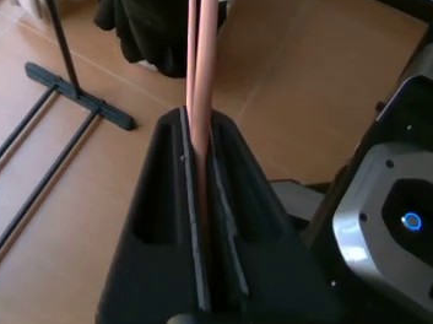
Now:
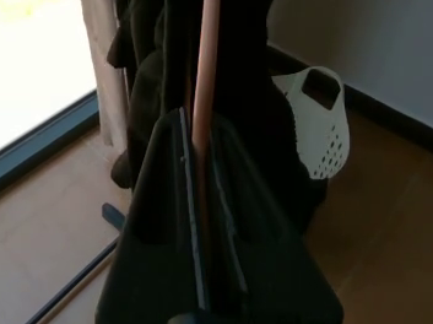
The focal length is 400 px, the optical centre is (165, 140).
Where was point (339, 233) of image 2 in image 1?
[244, 57]
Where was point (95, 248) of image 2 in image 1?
[26, 105]
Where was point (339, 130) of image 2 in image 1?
out of view
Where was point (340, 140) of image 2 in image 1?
out of view
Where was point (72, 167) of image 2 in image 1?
out of view
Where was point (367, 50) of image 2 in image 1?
out of view
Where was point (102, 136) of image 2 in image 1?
out of view
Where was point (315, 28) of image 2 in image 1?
out of view
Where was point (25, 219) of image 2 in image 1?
out of view
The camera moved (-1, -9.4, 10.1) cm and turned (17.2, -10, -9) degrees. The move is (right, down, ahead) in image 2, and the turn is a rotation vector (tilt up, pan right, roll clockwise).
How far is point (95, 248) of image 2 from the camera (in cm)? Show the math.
Same point in image 1: (26, 105)
Lens distortion: small
Without the rotation = (26, 105) rotated by (-17.2, 10, 9) degrees = (97, 210)
Parallax in y = 210 - 248 = -38 px
Pixels from centre = 210 - 140 = 70 px
Depth = (focal length * move down - pixels from centre * move ahead) / parallax = (400 * (-9.4) - 70 * 10.1) / (-38) = (-3760 - 707) / (-38) = -4467 / (-38) = 117.6 cm
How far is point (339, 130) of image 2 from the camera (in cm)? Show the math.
Same point in image 1: out of view, so can't triangulate
Estimated depth ≈ 107.2 cm
